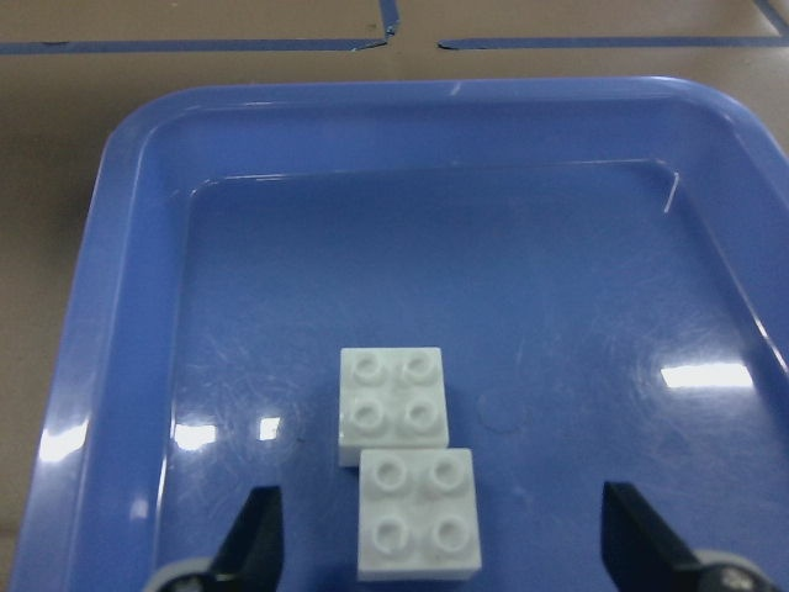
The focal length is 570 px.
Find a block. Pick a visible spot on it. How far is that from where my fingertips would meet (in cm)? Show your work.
Where the fingertips would meet: pixel (440, 506), depth: about 16.0 cm
Block: pixel (417, 498), depth: about 15.7 cm
Ahead = object depth - fingertip depth = 15.7 - 16.0 = -0.3 cm
Right of the fingertips: about -0.7 cm
Down from the fingertips: about -0.3 cm
Distance = sqrt(ahead^2 + right^2 + down^2) = sqrt((-0.3)^2 + (-0.7)^2 + (-0.3)^2) = 0.8 cm
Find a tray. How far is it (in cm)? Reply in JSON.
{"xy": [576, 234], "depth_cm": 24.0}
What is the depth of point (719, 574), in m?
0.10
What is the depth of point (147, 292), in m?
0.20
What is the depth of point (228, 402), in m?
0.19
